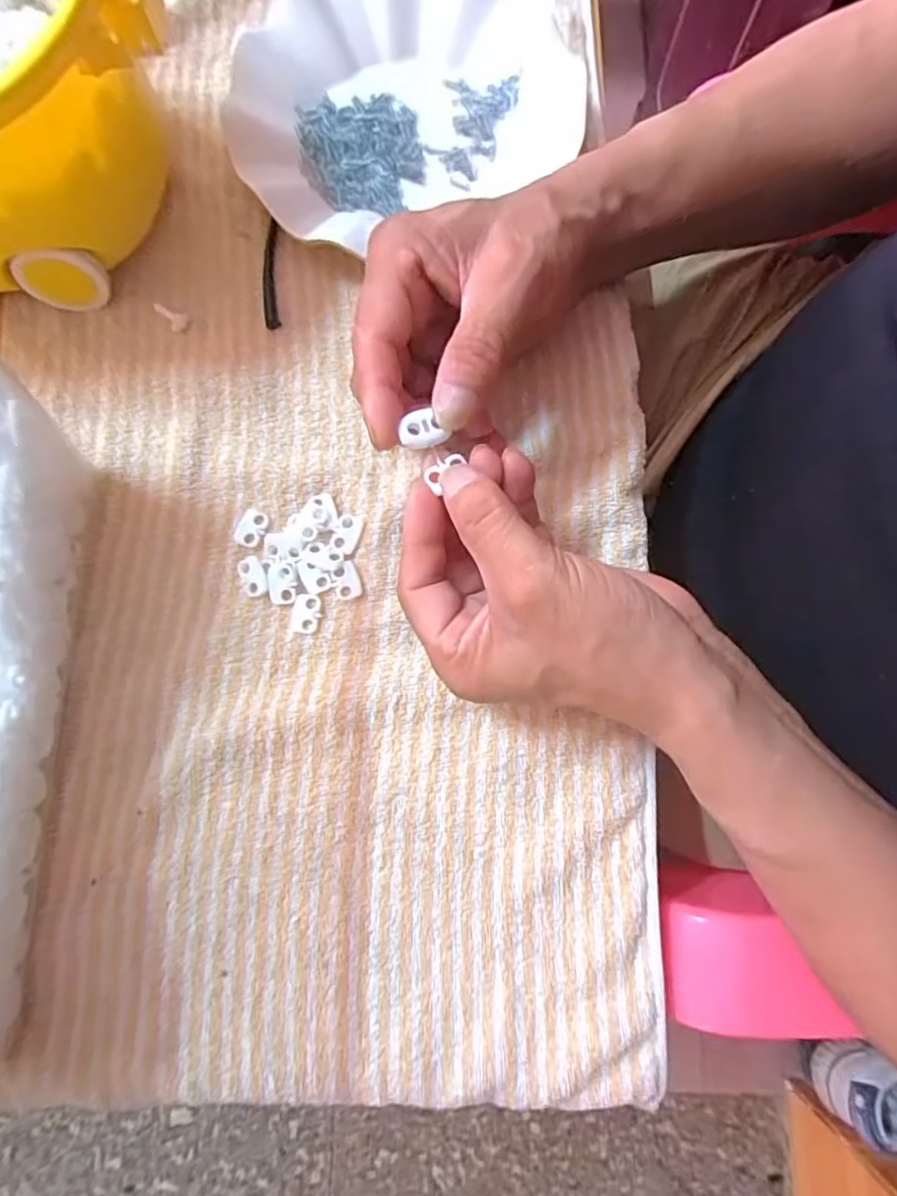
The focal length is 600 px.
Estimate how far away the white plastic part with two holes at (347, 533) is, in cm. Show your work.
Edge pixels: (358, 516), (344, 556)
True size ≈ 2.0 cm
Size in the image = √((358 - 344)² + (556 - 516)²) = 42 px
Depth = focal length · true size / size in the image = 600 · 2.0 / 42 = 28.6 cm
